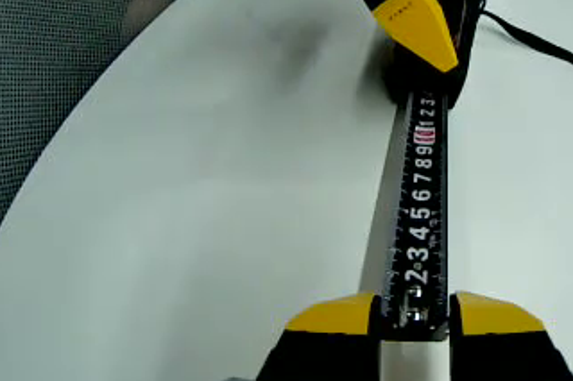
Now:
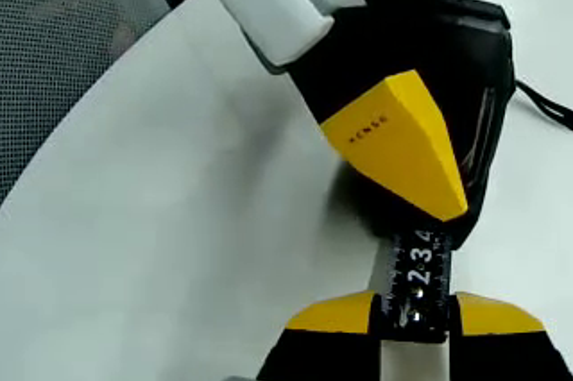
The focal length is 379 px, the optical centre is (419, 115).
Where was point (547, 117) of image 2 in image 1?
[511, 37]
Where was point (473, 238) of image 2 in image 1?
[461, 106]
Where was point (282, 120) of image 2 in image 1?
[317, 40]
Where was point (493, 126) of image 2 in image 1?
[471, 19]
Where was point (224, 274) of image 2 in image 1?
[281, 134]
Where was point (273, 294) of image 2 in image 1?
[319, 142]
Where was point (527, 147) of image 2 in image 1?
[498, 58]
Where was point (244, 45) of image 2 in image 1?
out of view
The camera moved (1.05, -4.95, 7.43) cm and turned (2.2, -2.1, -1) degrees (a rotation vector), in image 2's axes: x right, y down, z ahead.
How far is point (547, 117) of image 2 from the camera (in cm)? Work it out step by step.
Match in image 1: (511, 37)
Lens distortion: small
Without the rotation = (511, 37) rotated by (-2.2, 2.1, 1) degrees = (526, 53)
Parallax in y = 53 − 117 = -64 px
Pixels from centre = 53 − 115 = -62 px
Depth = (focal length × move down − pixels from centre × move ahead) / parallax = (379 × (-4.95) − (-62) × 7.43) / (-64) = (-1876.05 − (-460.66)) / (-64) = -1415.39 / (-64) = 22.1 cm
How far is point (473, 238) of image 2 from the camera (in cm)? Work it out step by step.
Match in image 1: (461, 106)
Lens distortion: small
Without the rotation = (461, 106) rotated by (-2.2, 2.1, 1) degrees = (475, 121)
Parallax in y = 121 − 238 = -117 px
Pixels from centre = 121 − 115 = 6 px
Depth = (focal length × move down − pixels from centre × move ahead) / parallax = (379 × (-4.95) − 6 × 7.43) / (-117) = (-1876.05 − 44.58) / (-117) = -1920.63 / (-117) = 16.4 cm
